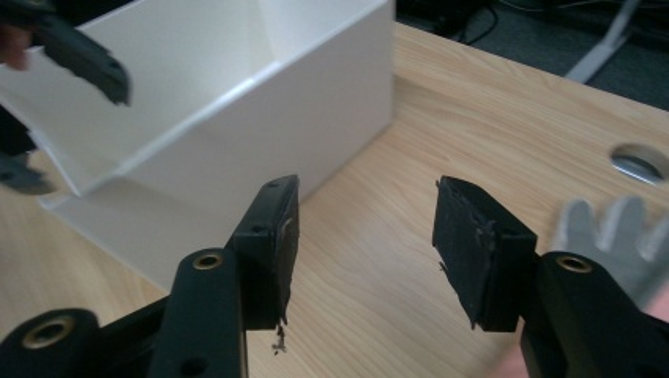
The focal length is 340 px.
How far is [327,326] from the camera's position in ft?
0.867

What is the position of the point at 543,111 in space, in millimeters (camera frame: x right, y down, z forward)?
(231, -86, 375)

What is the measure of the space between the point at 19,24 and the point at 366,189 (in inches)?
10.41

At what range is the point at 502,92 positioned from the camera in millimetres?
400

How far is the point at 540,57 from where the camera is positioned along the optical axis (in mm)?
1375

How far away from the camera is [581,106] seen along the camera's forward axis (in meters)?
0.373

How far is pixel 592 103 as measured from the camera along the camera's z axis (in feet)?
1.222

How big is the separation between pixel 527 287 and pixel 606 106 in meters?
0.405

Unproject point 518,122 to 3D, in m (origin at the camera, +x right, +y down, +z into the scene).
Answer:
(0.199, -0.072, 0.369)

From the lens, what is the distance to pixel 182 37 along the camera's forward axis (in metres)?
0.375

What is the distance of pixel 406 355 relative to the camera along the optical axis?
0.246 m

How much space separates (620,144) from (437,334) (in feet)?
0.885

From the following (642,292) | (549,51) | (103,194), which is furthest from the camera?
(549,51)

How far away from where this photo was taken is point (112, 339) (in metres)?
0.058

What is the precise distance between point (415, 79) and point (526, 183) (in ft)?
0.628

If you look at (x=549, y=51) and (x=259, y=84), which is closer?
(x=259, y=84)

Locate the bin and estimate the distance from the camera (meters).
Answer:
[237, 118], 0.225 meters

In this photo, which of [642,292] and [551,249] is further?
[551,249]
